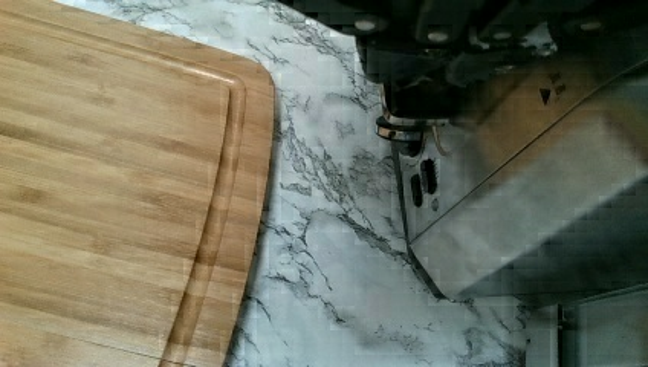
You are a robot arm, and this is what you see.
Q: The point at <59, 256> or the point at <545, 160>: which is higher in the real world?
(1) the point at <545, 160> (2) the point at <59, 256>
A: 1
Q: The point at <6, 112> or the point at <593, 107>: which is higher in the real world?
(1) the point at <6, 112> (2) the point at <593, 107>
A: 2
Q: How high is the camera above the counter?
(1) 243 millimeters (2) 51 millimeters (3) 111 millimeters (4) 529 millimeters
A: 1
